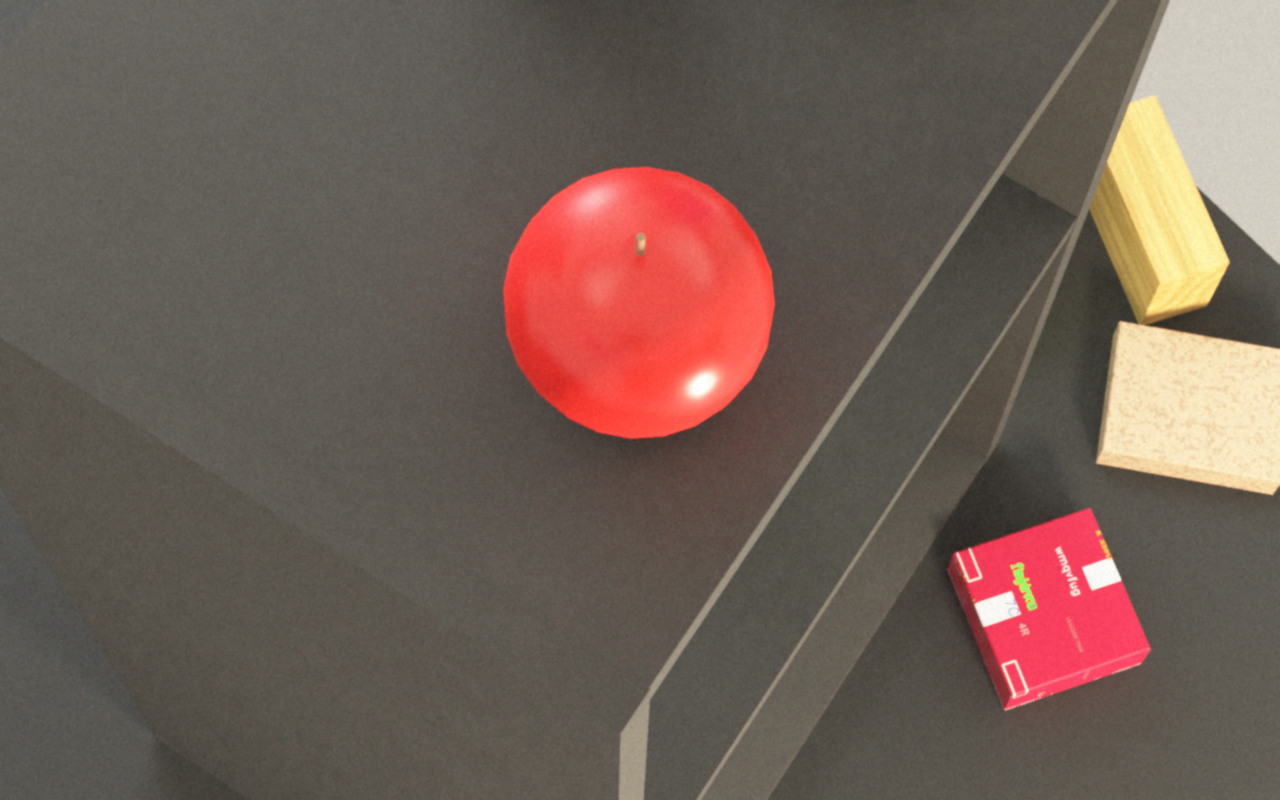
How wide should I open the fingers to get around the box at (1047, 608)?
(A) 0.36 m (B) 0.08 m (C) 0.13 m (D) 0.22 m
(B)
